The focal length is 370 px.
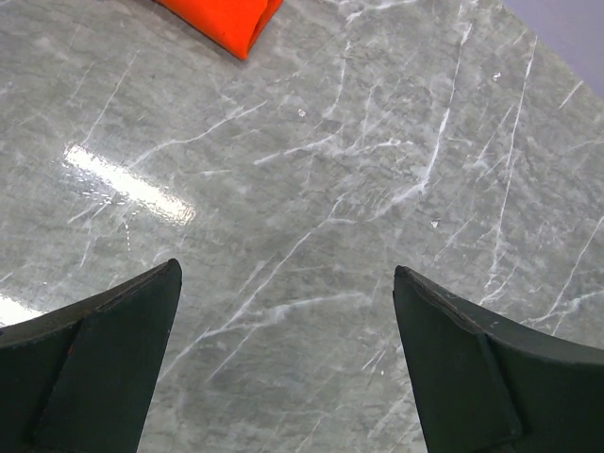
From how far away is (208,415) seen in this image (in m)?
0.295

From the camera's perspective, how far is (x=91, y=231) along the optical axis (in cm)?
27.4

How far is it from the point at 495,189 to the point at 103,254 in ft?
1.315

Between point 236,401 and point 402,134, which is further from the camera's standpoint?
point 402,134

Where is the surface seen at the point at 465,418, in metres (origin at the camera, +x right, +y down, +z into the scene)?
(0.038, 0.044, 0.084)

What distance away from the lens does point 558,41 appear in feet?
1.482

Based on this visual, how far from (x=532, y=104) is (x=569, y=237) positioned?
17.1 centimetres

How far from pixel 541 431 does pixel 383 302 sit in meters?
0.300

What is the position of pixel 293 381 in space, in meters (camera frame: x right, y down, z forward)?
(-0.006, 0.133, 0.321)

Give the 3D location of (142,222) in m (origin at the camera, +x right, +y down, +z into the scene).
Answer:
(-0.123, -0.005, 0.286)

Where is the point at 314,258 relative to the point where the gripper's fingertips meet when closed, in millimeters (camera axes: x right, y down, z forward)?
(19, 9, 185)

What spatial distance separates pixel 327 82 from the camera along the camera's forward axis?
0.349m

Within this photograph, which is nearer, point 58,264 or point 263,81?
point 58,264

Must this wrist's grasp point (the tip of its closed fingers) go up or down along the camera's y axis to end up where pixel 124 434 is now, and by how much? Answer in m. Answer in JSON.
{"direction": "down", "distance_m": 0.041}

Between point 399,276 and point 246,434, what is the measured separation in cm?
23.8

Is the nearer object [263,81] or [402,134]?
[263,81]

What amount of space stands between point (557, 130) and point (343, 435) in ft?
1.439

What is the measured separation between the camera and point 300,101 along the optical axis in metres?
0.338

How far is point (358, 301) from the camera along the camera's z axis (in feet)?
1.139

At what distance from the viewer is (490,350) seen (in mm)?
74

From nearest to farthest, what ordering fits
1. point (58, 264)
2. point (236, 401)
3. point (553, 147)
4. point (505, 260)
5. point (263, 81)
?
point (58, 264) < point (236, 401) < point (263, 81) < point (505, 260) < point (553, 147)

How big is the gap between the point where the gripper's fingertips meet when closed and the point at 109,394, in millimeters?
74

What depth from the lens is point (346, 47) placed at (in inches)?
14.12

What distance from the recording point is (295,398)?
0.321 meters

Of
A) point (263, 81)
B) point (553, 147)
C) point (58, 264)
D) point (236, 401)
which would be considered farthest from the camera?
point (553, 147)

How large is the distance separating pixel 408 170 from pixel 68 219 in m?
0.304

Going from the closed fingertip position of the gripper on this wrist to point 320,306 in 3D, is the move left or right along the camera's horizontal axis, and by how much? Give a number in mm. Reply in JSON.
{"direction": "right", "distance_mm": 24}
